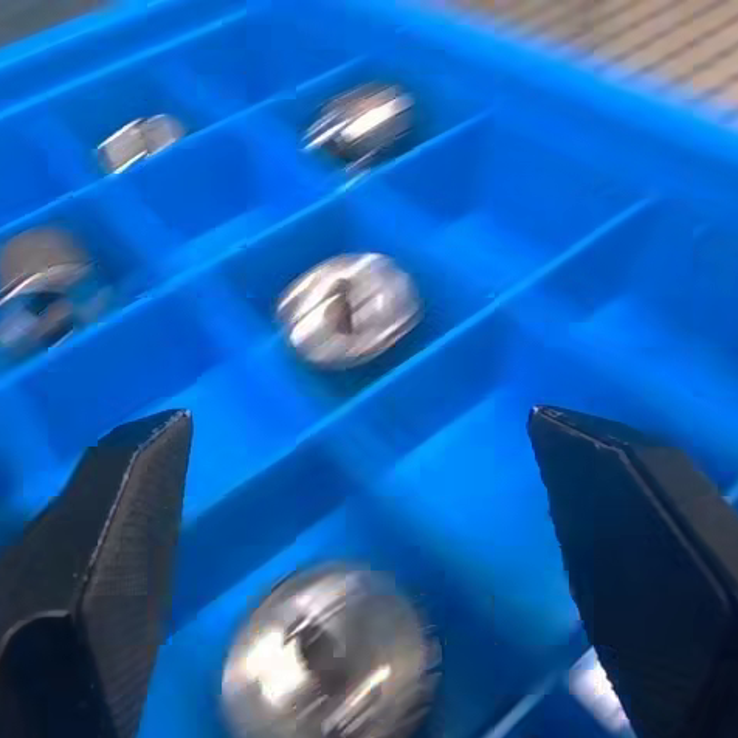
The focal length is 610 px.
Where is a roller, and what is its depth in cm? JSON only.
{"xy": [332, 659], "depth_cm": 10.3}
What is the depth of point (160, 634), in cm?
8.2
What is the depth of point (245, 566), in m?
0.133
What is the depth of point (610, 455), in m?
0.077
